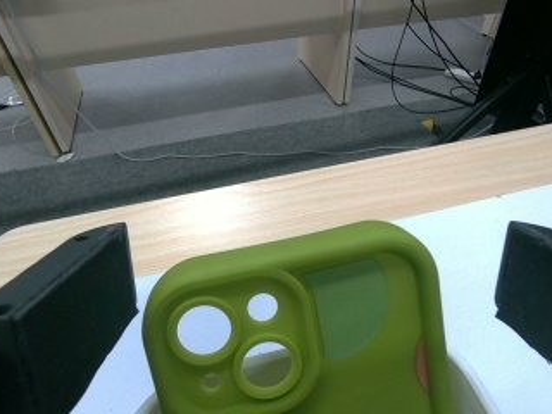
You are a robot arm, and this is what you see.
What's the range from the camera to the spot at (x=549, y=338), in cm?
7.7 cm.

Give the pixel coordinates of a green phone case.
(x=299, y=328)

